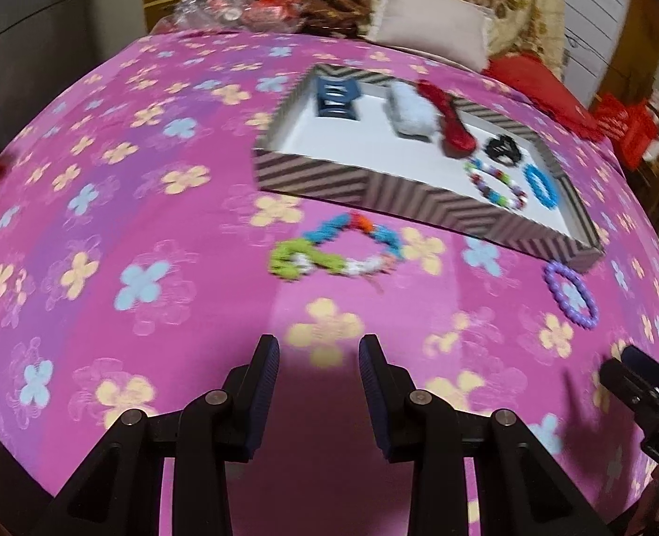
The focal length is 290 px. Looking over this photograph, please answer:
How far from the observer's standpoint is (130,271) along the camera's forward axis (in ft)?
0.53

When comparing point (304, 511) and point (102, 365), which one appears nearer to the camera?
point (304, 511)

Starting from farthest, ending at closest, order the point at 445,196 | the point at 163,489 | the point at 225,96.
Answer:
1. the point at 225,96
2. the point at 445,196
3. the point at 163,489

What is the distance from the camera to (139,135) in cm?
24.5

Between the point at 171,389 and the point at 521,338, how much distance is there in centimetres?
22.4

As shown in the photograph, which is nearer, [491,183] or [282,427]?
[282,427]

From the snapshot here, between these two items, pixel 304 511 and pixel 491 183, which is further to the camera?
pixel 491 183

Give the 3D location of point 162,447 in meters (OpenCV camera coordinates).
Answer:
(-0.048, 0.052, 0.061)

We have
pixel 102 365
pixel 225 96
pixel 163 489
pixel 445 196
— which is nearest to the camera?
pixel 163 489

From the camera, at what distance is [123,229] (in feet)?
0.58

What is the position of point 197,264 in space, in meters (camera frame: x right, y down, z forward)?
(-0.084, -0.002, 0.170)

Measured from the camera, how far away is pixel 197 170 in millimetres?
218

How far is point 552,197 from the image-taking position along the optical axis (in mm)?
264

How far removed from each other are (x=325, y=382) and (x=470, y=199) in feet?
0.49

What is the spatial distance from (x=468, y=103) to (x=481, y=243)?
0.755 ft

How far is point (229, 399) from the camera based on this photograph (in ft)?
0.24

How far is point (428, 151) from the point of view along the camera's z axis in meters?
0.27

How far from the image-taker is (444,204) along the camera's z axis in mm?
188

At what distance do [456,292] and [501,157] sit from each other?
233mm

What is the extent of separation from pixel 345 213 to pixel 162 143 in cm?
20.5

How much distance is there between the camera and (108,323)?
0.14m

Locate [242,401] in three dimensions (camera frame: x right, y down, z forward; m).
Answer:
(-0.026, 0.040, 0.077)

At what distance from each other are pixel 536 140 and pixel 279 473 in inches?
18.63
